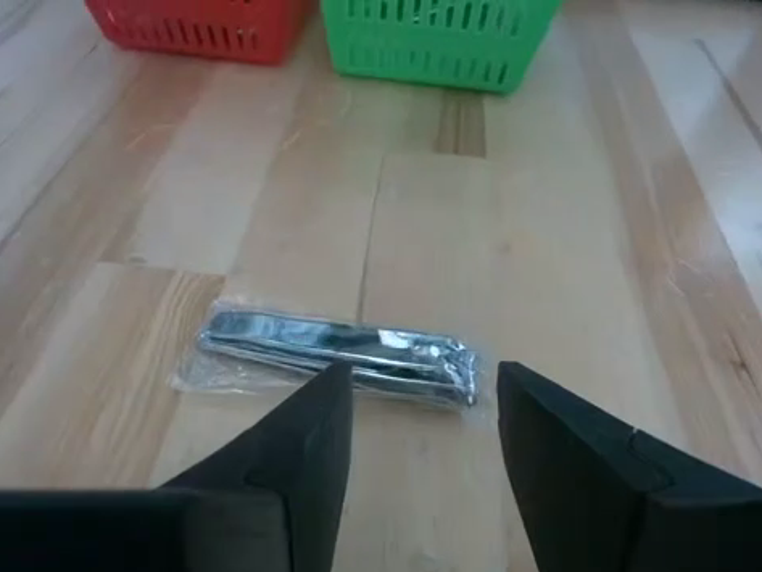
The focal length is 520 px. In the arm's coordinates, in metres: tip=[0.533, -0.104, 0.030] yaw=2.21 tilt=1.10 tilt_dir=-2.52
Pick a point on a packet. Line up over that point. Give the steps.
Packet: pixel (337, 350)
Where the gripper would land: (418, 460)
Offset right in the image ≈ -0.022 m
Offset up in the image ≈ 0.028 m
Image right, in the arm's axes = (cos(yaw), sin(yaw)) = (cos(2.21), sin(2.21)) = (-0.597, 0.803)
Image up, in the arm's axes = (-sin(yaw), cos(yaw)) = (-0.803, -0.597)
Move = offset right × image right + offset up × image up = -0.022 × (-0.597, 0.803) + 0.028 × (-0.803, -0.597) = (-0.009, -0.034) m
Target = tip + move = (0.533, -0.104) + (-0.009, -0.034) = (0.524, -0.138) m
Length of the move = √((-0.009)² + (-0.034)²) = 0.035 m
Lined up already (within 0.02 m)? 0.035 ≥ 0.02, so no
